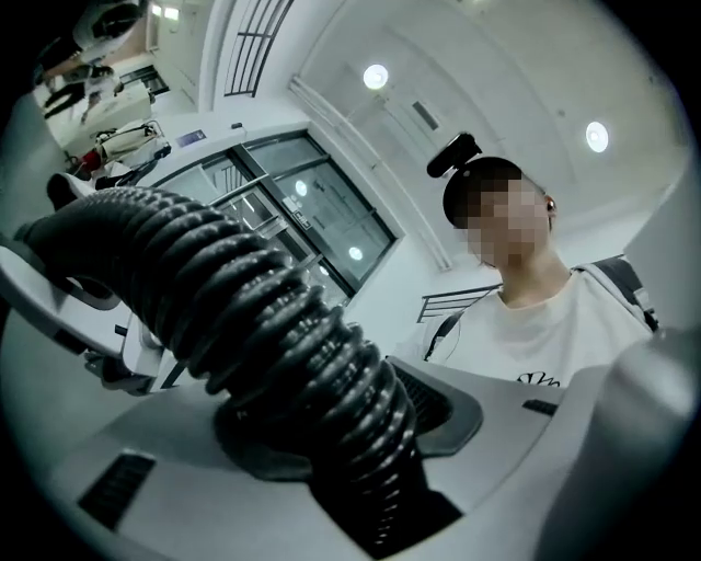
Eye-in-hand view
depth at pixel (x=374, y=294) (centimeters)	302.7
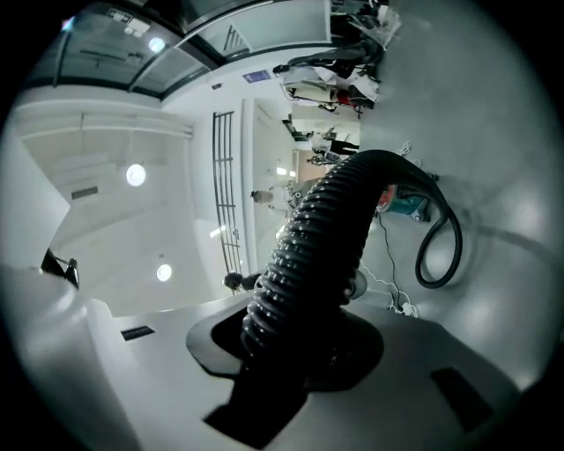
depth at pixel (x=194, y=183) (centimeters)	391.5
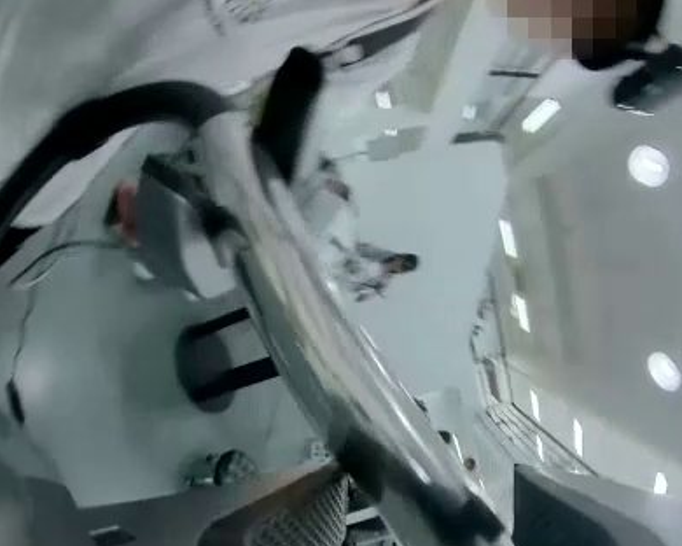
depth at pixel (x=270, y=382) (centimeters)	241.9
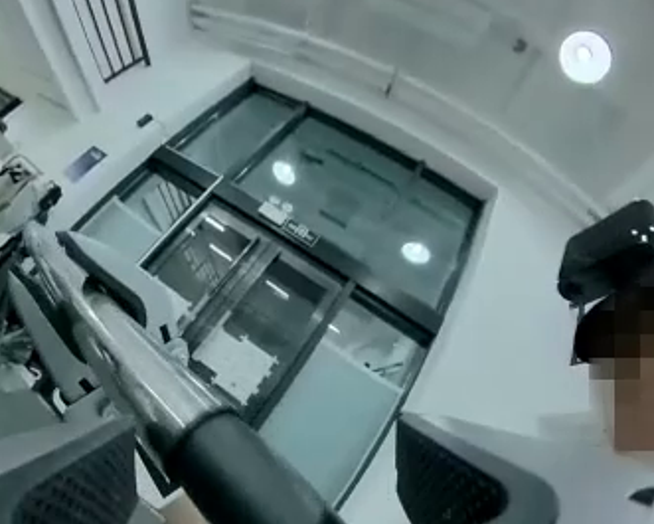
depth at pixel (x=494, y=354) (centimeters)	259.9
